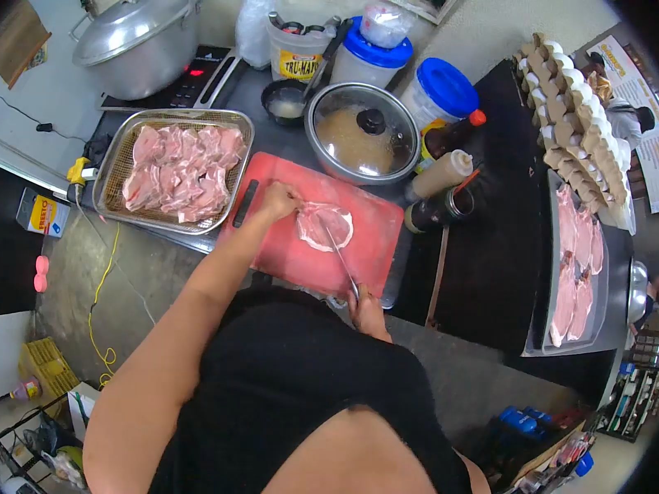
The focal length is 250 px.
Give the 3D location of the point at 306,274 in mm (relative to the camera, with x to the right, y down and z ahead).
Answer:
(-49, 58, 545)

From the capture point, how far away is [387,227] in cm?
60.1

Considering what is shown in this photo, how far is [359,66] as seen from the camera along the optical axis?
465 millimetres

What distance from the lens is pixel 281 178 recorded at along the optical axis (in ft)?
1.85

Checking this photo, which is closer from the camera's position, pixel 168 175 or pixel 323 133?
pixel 168 175

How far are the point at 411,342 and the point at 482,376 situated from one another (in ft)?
2.40

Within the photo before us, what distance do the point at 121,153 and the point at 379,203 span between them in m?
0.66

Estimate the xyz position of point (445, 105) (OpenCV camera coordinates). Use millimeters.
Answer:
(258, -308, 449)

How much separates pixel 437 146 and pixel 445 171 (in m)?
0.09

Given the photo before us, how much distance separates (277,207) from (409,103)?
0.42 metres

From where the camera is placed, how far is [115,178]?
1.386ft

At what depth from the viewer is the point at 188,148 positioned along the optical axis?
46.3 centimetres

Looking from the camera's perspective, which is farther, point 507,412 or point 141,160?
point 507,412

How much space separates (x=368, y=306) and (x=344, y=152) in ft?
1.21

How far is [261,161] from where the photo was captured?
54.8cm

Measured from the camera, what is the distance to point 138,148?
44.6 cm

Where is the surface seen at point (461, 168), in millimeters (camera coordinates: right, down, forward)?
(254, -150, 419)

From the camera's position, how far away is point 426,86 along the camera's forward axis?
441mm

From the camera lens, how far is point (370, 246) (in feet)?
1.92

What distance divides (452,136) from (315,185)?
0.34 metres
